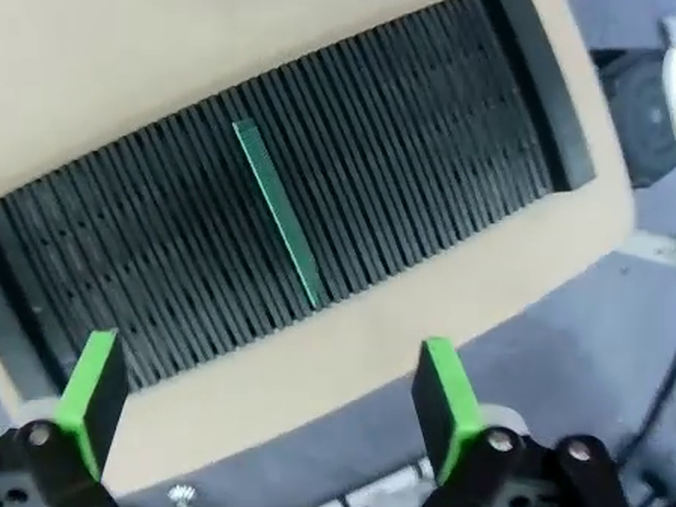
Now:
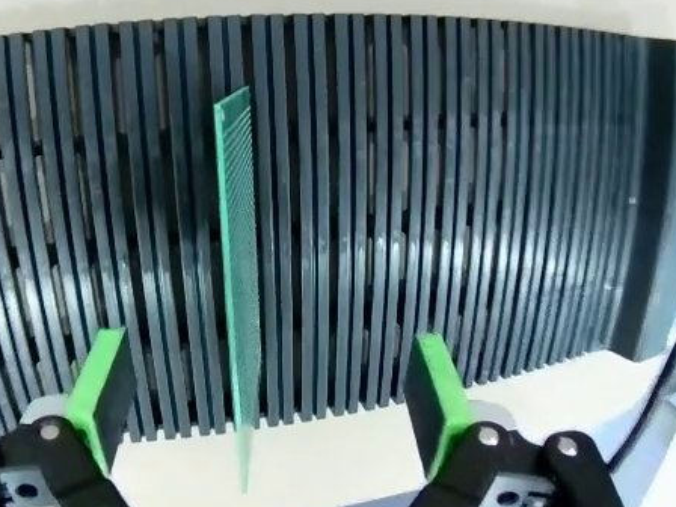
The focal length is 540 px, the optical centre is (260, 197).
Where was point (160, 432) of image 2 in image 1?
[277, 334]
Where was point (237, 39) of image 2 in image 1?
[237, 97]
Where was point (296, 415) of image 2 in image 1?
[351, 294]
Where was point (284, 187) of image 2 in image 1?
[290, 162]
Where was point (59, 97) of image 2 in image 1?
[161, 157]
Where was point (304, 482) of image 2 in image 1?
[383, 352]
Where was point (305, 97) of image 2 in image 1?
[282, 113]
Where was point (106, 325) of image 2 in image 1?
[224, 271]
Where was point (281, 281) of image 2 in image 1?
[309, 213]
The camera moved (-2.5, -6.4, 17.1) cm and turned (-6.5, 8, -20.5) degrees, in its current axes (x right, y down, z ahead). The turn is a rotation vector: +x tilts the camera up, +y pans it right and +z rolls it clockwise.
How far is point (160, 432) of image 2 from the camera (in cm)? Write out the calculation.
Same point in image 1: (277, 334)
Lens distortion: too large to triangulate
Depth ≈ 23.7 cm
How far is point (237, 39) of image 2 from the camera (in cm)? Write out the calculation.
Same point in image 1: (237, 97)
Lens distortion: small
Corrected for the turn = (237, 97) rotated by (6.5, -8, 20.5) degrees = (210, 16)
Parallax in x = 210 - 237 = -27 px
Pixels from centre = 210 - 260 = -50 px
Depth = (focal length × move right - pixels from centre × move ahead) / parallax = (540 × (-2.5) - (-50) × 17.1) / (-27) = (-1350 - (-855)) / (-27) = -495 / (-27) = 18.3 cm
